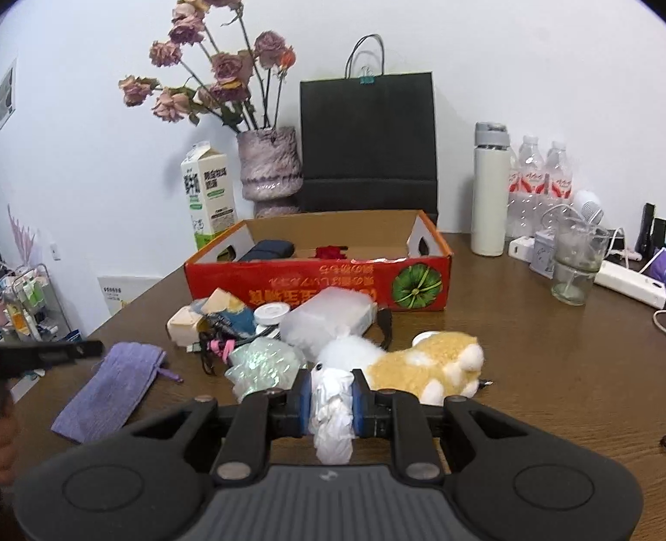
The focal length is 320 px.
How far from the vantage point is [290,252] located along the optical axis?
1.732 ft

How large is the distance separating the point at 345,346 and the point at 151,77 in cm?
92.5

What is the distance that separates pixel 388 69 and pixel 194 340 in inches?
23.97

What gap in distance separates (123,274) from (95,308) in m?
0.36

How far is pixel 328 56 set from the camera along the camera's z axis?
1.892ft

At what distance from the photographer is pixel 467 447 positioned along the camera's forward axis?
6.2 cm

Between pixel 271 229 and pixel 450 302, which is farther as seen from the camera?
pixel 271 229

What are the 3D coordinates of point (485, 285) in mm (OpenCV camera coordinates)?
(216, 17, 421)

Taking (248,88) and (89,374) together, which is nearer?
(89,374)

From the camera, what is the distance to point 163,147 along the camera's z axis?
77.4 centimetres

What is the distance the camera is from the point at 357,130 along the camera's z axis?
542 millimetres

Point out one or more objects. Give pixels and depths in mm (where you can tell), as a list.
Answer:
- shiny crumpled bag [264, 365]: 230 mm
- plush toy [420, 365]: 199 mm
- brown table [545, 378]: 240 mm
- crumpled white tissue [331, 415]: 105 mm
- black paper bag [368, 140]: 544 mm
- clear plastic pack [329, 320]

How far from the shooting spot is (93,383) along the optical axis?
0.26 m

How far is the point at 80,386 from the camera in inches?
10.45

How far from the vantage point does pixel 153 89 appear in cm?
52.0

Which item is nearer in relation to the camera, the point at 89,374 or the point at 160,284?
the point at 89,374

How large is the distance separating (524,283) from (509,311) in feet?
0.34

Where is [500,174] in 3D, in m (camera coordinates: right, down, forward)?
(0.277, -0.165, 0.466)
